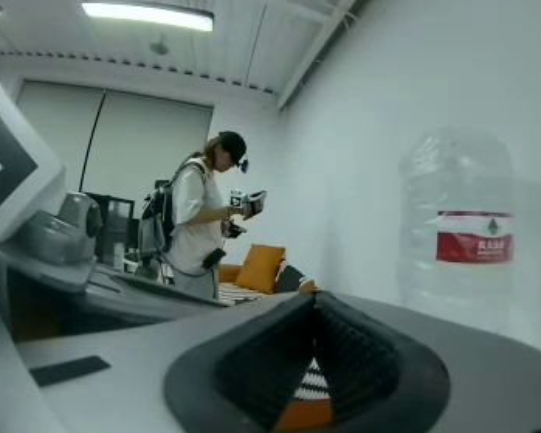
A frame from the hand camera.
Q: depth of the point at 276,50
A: Estimated at 2161mm.
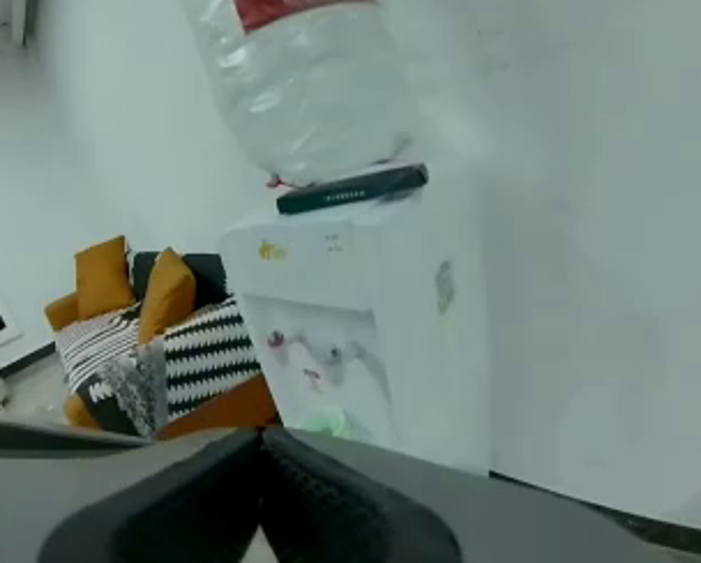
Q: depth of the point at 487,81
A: Estimated at 466mm.
